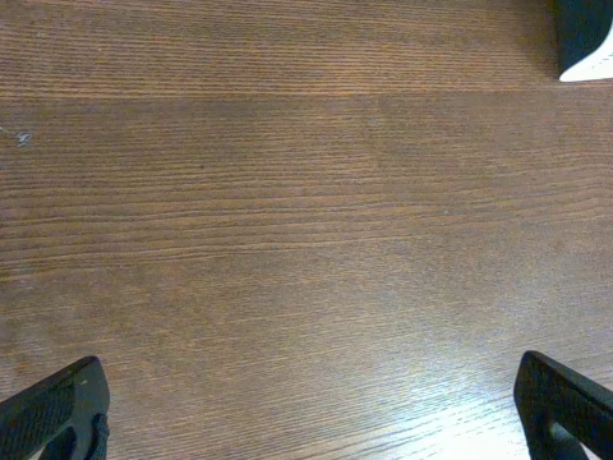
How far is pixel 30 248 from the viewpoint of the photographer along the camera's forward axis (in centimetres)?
25.1

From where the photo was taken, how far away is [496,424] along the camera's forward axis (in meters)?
0.32

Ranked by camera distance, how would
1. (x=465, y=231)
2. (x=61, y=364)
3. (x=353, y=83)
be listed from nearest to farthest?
(x=61, y=364)
(x=353, y=83)
(x=465, y=231)

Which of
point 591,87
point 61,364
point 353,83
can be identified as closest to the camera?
point 61,364

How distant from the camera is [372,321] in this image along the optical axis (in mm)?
298

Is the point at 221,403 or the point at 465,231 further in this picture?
the point at 465,231

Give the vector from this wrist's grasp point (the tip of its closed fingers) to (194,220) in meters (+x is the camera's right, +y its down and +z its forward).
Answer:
(-0.073, -0.040, 0.176)

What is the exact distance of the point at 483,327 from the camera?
0.32m

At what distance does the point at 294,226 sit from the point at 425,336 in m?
0.13

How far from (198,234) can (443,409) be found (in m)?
0.22

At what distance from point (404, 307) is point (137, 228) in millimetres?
192

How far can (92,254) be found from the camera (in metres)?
0.26

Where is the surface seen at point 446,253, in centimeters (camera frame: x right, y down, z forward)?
(10.5, 1.8, 31.0)

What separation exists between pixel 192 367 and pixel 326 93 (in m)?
0.20

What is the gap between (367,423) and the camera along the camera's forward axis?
0.983 ft

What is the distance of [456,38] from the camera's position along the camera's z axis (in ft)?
1.01

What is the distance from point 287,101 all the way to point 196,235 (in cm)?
10.9

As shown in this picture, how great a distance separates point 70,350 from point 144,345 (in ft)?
0.14

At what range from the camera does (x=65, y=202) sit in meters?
0.26

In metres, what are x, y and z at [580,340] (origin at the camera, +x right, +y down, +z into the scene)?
(0.228, 0.092, 0.338)

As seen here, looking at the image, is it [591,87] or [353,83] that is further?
[591,87]

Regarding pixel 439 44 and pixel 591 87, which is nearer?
pixel 439 44

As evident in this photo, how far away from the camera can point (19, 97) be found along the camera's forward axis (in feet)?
0.81

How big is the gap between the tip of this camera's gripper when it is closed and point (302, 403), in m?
0.21

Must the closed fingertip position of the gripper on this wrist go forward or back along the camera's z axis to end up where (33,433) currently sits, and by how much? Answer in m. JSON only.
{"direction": "back", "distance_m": 0.024}

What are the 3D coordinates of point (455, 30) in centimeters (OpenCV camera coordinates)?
(11.1, -15.0, 30.7)

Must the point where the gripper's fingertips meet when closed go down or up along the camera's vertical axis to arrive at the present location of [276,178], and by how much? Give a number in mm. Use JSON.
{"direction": "up", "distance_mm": 69}
